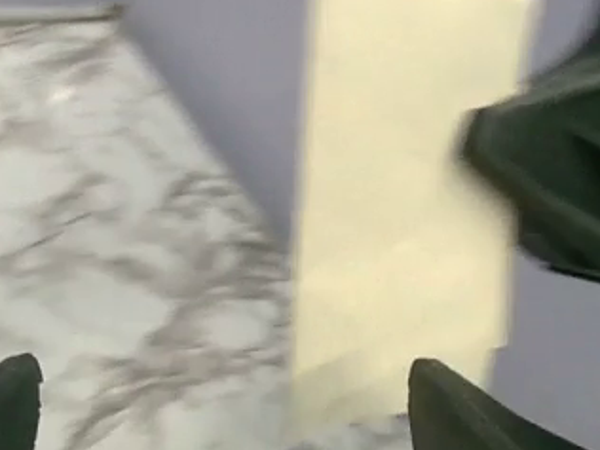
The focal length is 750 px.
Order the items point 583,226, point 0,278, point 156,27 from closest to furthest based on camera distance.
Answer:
point 583,226 < point 0,278 < point 156,27

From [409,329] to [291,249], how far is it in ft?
2.12

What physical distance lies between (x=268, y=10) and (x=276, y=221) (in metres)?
0.23

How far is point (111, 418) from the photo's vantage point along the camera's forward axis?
53.8cm

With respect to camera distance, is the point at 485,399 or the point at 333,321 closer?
the point at 485,399

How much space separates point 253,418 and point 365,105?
1.667ft

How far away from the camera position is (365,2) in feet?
0.54

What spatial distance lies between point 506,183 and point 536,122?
0.68 inches

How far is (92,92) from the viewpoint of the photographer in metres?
0.76

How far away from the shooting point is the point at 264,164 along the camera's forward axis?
84.8 centimetres

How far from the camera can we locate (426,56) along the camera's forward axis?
0.17m

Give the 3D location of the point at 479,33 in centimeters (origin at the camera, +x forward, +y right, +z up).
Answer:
(18.2, 4.2, 4.5)

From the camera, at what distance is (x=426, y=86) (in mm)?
175

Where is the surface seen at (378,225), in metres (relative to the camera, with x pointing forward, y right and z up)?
(0.171, 0.018, 0.000)

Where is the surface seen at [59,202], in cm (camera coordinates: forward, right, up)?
(63.7, -20.8, 2.0)

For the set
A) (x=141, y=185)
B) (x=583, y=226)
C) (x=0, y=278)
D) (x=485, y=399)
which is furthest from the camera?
(x=141, y=185)

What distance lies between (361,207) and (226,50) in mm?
711

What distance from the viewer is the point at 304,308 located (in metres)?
0.16

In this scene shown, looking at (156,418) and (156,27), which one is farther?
(156,27)

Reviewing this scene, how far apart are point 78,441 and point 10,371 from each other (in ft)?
1.34

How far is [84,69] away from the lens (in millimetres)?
772

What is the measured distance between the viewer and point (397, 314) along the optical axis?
177 mm

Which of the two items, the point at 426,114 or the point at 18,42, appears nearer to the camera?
the point at 426,114
